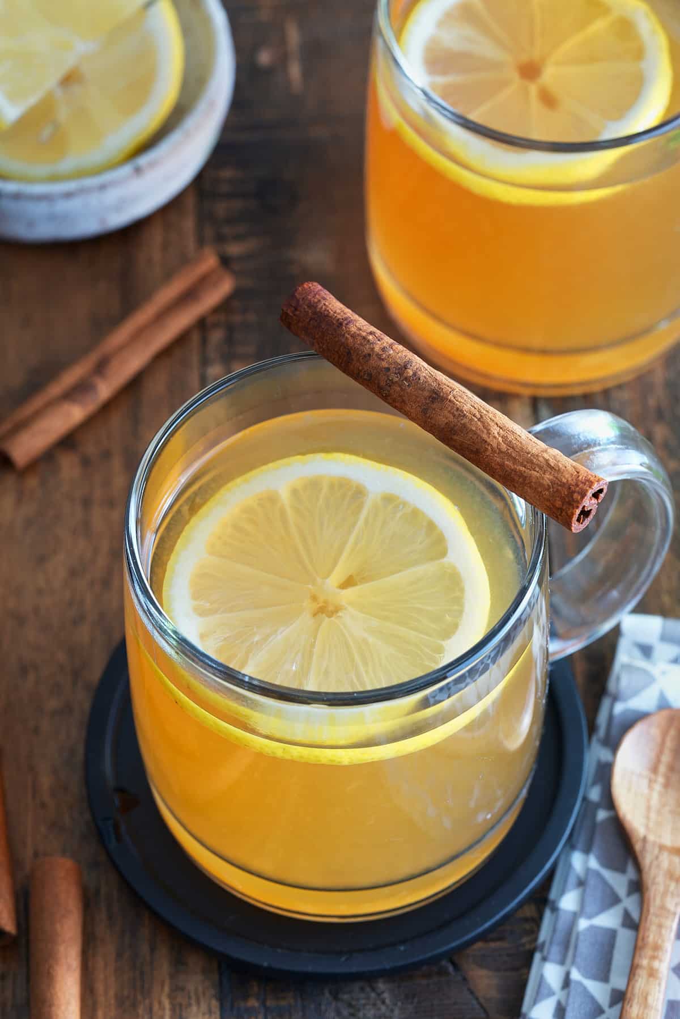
Planning a pinch grasp on the black round coaster seen at (310, 937): how wide is it? No need to be exact. Answer: 9 cm.
Ignore everything else; how wide is the cinnamon stick on mug rim seen at (446, 407)? No need to be exact. Answer: 1 cm.
What is the true 3D distance from the black round coaster seen at (310, 937) to the cinnamon stick on mug rim seen at (446, 407)? No need to be exact. Answer: 12 cm.
Estimate depth: the cinnamon stick on mug rim seen at (446, 407). No need to be exact. Answer: 37 cm.
Give me a length estimate for the cinnamon stick on mug rim seen at (446, 407). No need to be exact. Answer: 7 cm.
